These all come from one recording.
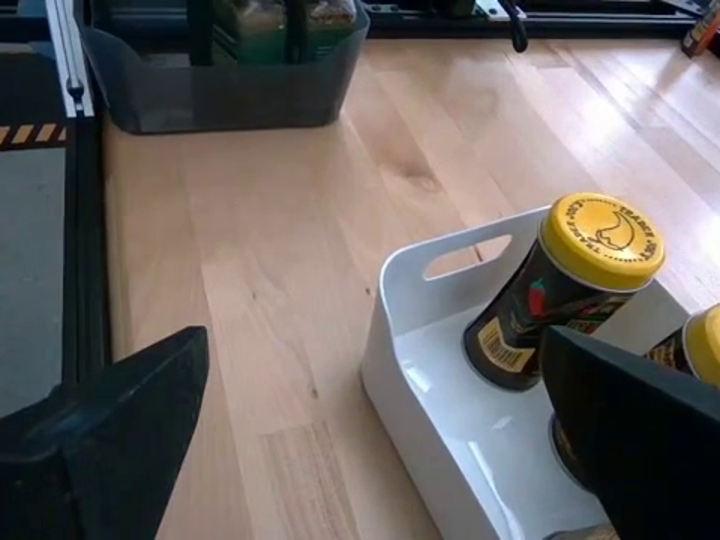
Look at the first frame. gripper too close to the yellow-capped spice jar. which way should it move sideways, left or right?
left

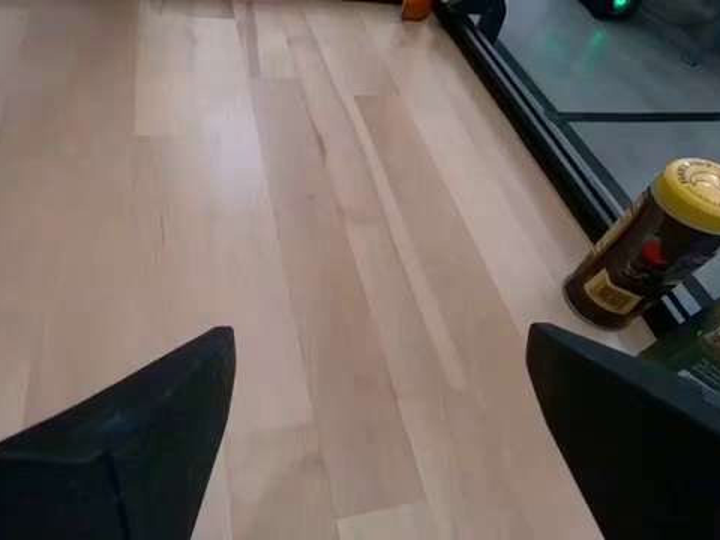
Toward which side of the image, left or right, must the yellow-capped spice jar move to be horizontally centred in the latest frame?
left

